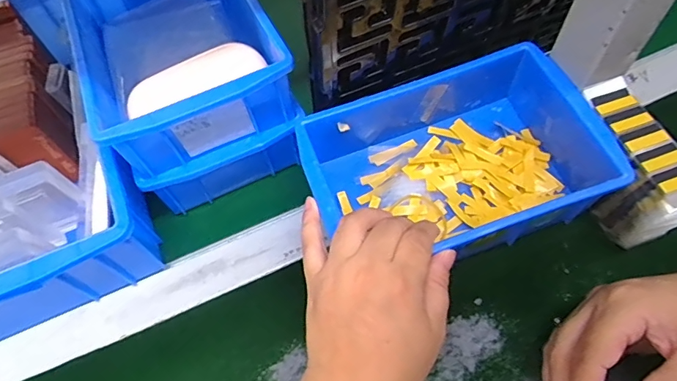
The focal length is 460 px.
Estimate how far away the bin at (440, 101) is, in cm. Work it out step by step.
Opposite edges: (320, 216), (603, 119)
Physical span ≈ 22.1 cm
Span in pixels = √((603 − 320)² + (216 − 119)²) = 299 px
Distance from the camera = focal length × physical span / span in pixels = 460 × 22.1 / 299 = 34.0 cm
